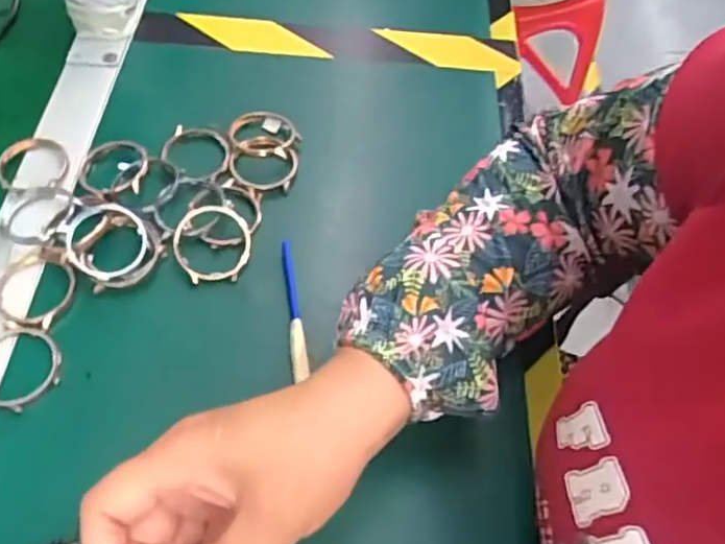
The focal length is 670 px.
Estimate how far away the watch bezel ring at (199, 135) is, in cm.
44.7
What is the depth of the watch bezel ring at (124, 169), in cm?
43.0
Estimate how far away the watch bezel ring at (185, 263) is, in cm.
40.1
